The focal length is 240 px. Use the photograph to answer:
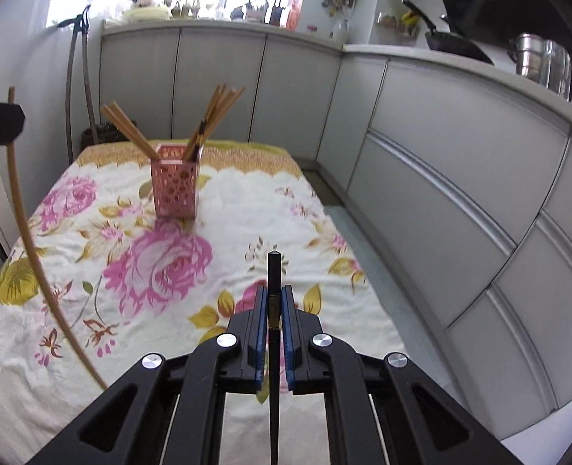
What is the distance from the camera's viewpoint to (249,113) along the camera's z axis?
1.09 meters

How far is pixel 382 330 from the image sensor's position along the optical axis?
26.4 cm

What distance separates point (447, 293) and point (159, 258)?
27.76 inches

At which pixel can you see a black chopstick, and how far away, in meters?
(274, 387), 0.117 meters

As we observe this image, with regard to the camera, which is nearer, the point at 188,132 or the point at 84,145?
the point at 84,145

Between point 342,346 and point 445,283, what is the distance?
674mm

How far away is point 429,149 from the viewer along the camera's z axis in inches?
24.34

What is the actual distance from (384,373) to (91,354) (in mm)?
258

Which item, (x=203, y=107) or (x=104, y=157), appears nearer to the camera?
(x=104, y=157)

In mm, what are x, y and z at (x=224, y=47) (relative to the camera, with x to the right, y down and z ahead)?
(-268, -848, 836)

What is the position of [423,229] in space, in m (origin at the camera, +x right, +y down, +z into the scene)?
(0.428, -0.011, 0.665)

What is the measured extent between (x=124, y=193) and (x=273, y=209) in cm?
28.9

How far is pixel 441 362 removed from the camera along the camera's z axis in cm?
55.5

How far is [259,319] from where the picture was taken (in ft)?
0.30

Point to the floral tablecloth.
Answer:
(240, 211)

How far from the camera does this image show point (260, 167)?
0.56 m

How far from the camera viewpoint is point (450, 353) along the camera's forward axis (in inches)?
20.77

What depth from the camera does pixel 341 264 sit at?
0.35 meters

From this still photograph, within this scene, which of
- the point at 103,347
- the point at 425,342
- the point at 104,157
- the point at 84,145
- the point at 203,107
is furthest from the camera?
the point at 203,107
